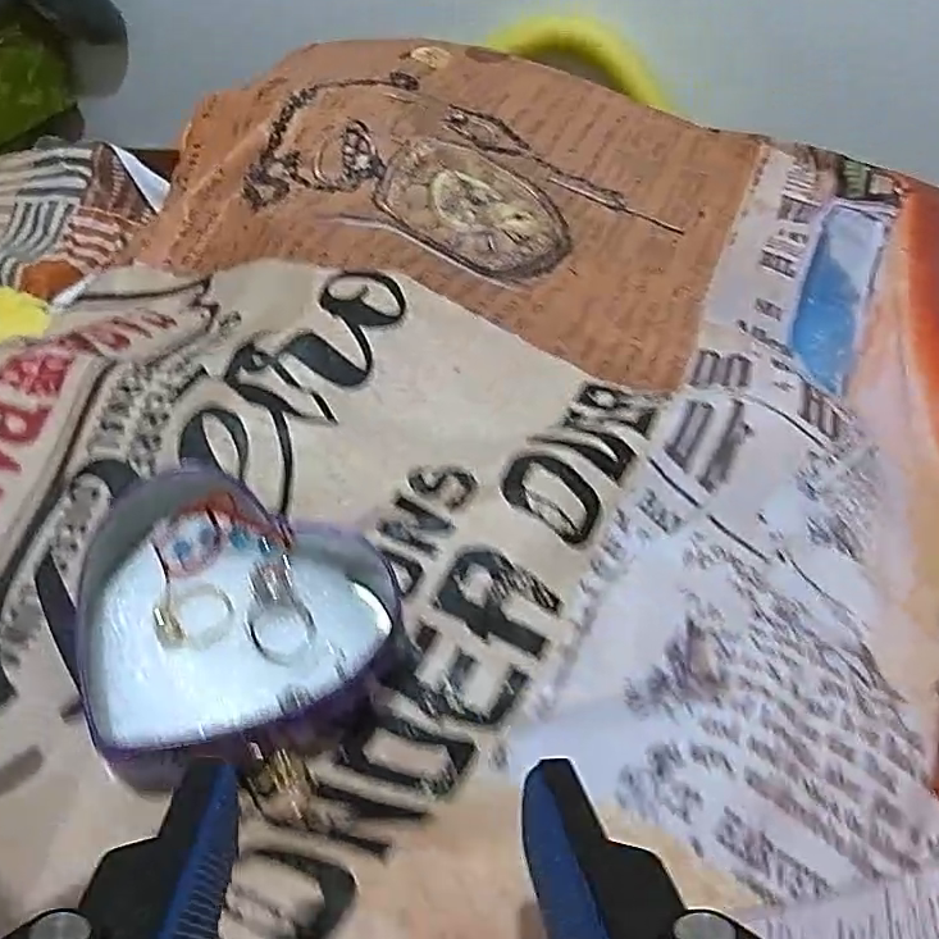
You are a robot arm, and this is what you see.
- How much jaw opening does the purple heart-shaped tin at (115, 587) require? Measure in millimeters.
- 100 mm
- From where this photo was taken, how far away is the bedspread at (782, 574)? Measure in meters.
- 0.299 m
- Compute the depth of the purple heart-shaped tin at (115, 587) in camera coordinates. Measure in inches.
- 9.7 in
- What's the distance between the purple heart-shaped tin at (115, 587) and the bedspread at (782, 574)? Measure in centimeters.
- 25.9 cm
